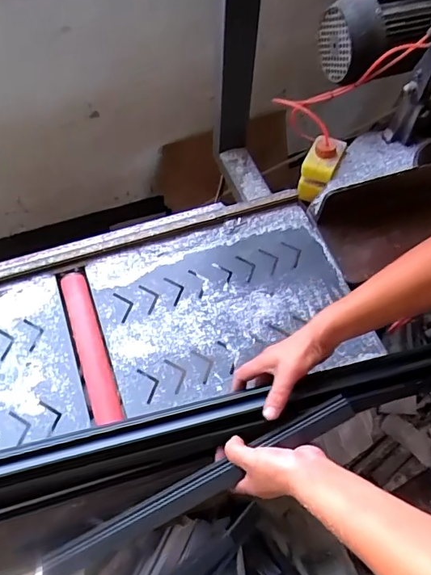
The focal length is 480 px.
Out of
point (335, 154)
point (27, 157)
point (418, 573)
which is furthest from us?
point (27, 157)

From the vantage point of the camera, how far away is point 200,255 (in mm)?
832

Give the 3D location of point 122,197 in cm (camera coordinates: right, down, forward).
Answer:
(-27.0, -26.2, 140.3)

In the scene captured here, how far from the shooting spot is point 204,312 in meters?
0.774

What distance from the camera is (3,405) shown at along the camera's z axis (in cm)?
69.8

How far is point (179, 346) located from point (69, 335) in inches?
6.88

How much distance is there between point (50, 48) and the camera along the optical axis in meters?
0.974

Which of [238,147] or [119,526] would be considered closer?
[119,526]

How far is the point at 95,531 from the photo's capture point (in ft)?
1.751

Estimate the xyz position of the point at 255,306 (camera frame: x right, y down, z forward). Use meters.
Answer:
(0.066, 0.031, 0.781)

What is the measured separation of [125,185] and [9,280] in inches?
25.15

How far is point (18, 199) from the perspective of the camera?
4.049 feet

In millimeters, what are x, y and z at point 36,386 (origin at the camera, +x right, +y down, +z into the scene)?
(-263, 146, 711)

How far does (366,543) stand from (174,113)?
108.1 cm

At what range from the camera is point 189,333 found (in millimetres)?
756

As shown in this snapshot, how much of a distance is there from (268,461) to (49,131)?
0.961 m

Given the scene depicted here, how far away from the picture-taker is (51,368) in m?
0.725

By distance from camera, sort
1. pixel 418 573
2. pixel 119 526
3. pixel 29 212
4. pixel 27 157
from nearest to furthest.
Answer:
1. pixel 418 573
2. pixel 119 526
3. pixel 27 157
4. pixel 29 212

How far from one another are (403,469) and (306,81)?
1072mm

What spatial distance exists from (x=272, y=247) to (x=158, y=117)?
577 mm

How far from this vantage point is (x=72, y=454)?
56.4 centimetres

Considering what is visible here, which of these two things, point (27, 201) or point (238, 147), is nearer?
point (238, 147)

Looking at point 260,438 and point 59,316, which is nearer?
point 260,438
